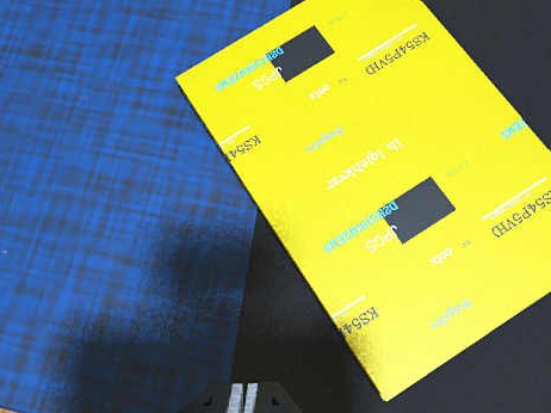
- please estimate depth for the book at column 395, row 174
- ~11.6 in
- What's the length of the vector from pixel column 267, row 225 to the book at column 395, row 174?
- ~3.0 in
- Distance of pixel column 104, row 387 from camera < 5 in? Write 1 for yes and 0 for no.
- 0
